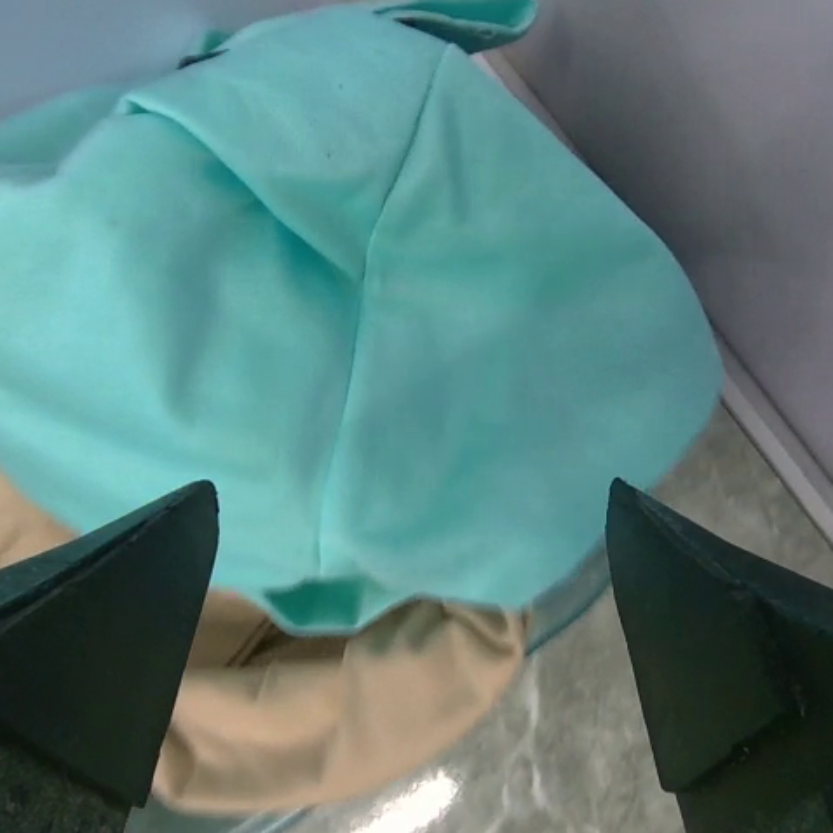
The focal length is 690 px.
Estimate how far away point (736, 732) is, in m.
0.083
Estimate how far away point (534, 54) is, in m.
0.315
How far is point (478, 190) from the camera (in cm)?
18.8
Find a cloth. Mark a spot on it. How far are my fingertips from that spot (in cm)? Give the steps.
Where the fingertips would meet: at (407, 500), depth ~ 14.9 cm
Cloth: at (300, 270), depth ~ 19.1 cm
Ahead = object depth - fingertip depth = 19.1 - 14.9 = 4.2 cm
Right of the fingertips ~ -3.1 cm
Down from the fingertips ~ -5.9 cm
Straight-line distance = sqrt(ahead**2 + right**2 + down**2) = sqrt(4.2**2 + (-3.1)**2 + (-5.9)**2) = 7.9 cm
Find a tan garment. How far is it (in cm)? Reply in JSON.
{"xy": [284, 724], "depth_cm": 24.3}
